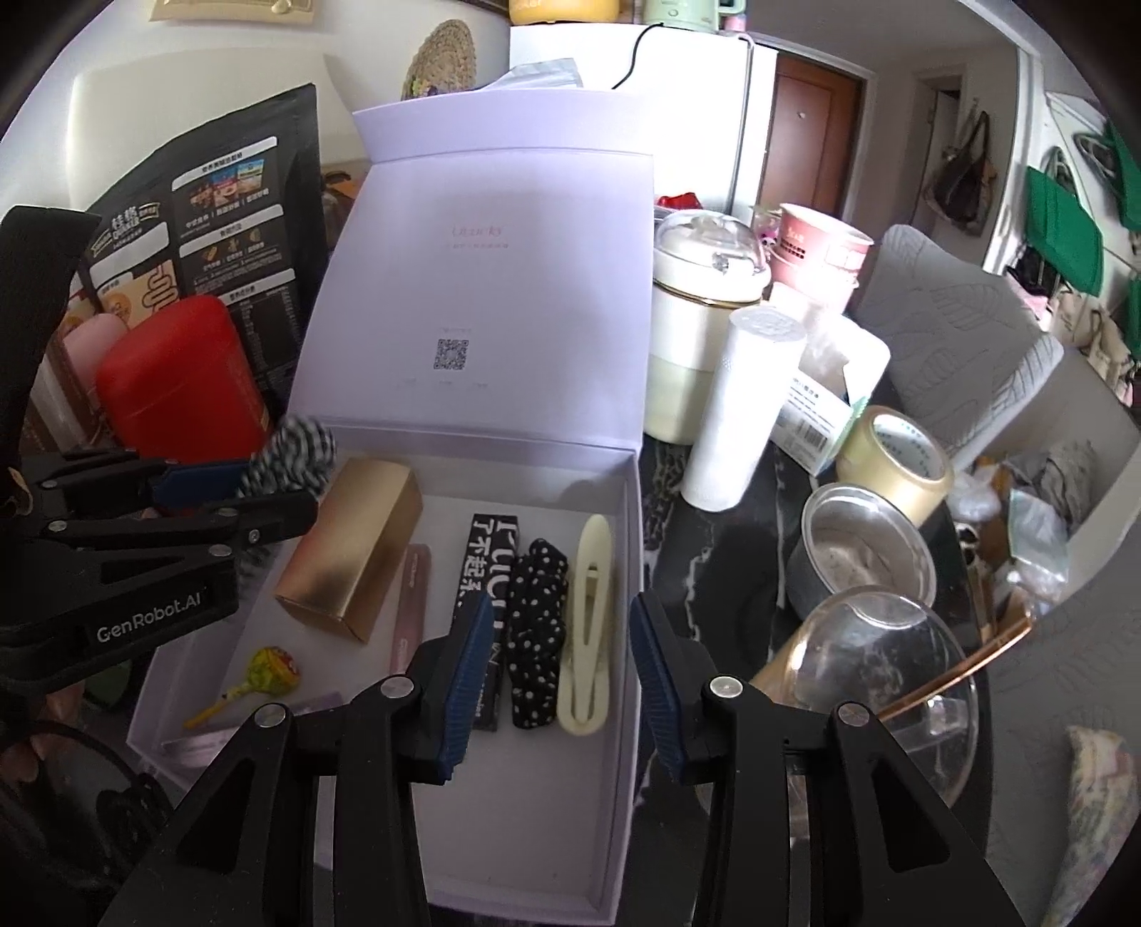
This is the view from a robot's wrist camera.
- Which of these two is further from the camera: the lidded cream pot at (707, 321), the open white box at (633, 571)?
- The lidded cream pot is further away.
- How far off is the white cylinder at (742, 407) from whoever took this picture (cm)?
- About 22.4 centimetres from the camera.
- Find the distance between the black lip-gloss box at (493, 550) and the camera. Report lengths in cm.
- I'd estimate 22.8 centimetres.
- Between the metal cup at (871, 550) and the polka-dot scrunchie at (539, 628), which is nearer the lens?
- The polka-dot scrunchie, it seems.
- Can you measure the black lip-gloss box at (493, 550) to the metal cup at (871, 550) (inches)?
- 9.4 inches or so.
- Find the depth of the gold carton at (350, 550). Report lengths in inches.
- I'd say 8.0 inches.
